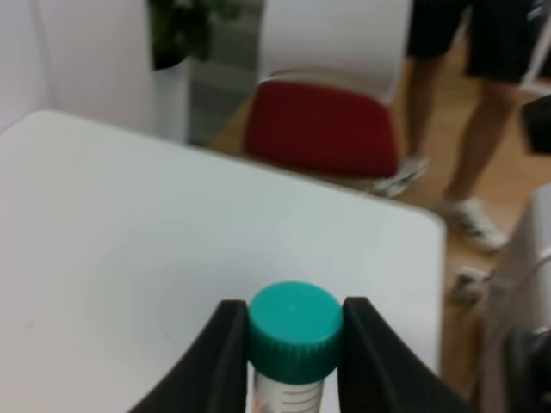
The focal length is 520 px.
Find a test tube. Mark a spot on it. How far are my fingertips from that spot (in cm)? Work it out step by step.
Where the fingertips would meet: at (295, 336), depth ≈ 12.4 cm
Test tube: at (295, 317), depth ≈ 11.1 cm
Forward = object depth − fingertip depth = 11.1 − 12.4 = -1.3 cm
Right of the fingertips ≈ 0.0 cm
Down from the fingertips ≈ -0.7 cm
Distance = √(forward² + right² + down²) = √((-1.3)² + 0.0² + (-0.7)²) = 1.5 cm
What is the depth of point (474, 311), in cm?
144.7
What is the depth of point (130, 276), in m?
0.529
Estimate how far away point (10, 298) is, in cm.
49.2
